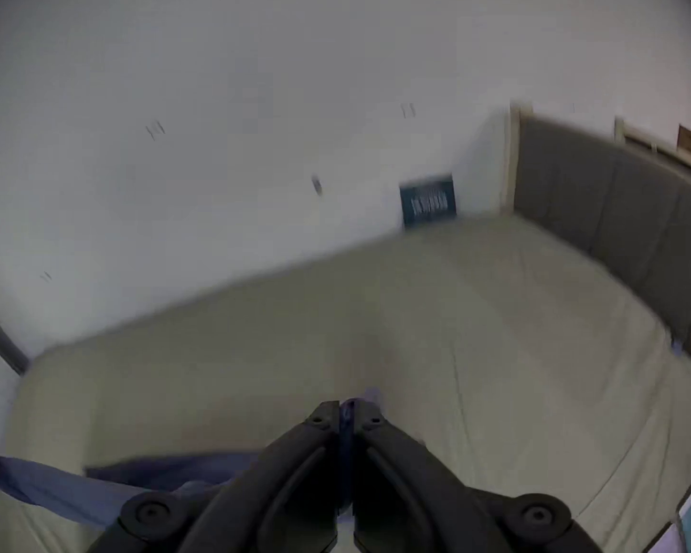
Need the farther of pixel [496, 459] and pixel [432, 78] from the camera.
a. pixel [432, 78]
b. pixel [496, 459]
=> a.
Estimate the distance from the camera to pixel [531, 321].
a. 71.4 inches
b. 7.6 inches
c. 16.0 inches
d. 33.8 inches
=> c.
Looking at this photo, what's the depth of pixel [162, 133]?
a. 39.6 inches
b. 19.0 inches
=> b.
